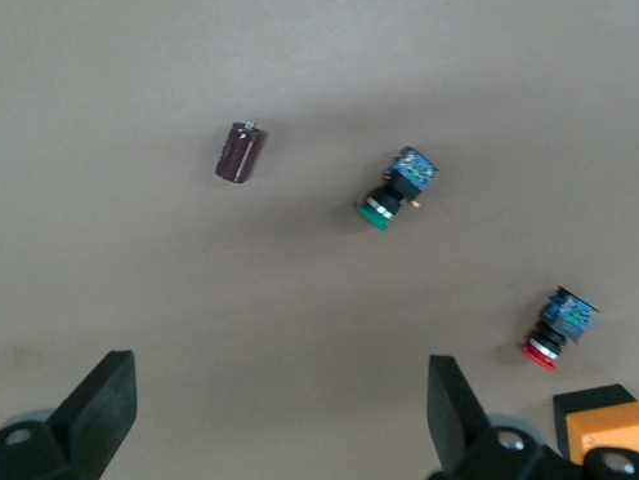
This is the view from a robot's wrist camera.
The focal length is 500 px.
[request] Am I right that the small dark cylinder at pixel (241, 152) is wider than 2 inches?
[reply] nope
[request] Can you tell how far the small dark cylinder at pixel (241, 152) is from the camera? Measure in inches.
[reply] Roughly 18.1 inches.
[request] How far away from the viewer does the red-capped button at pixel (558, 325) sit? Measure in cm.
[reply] I'd say 49.1 centimeters.
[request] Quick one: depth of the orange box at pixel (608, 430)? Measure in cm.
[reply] Close to 47.6 centimeters.
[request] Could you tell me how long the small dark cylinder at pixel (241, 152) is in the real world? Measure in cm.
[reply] About 5.9 centimeters.
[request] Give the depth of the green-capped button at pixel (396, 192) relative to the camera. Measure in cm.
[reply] 46.9 centimeters or so.
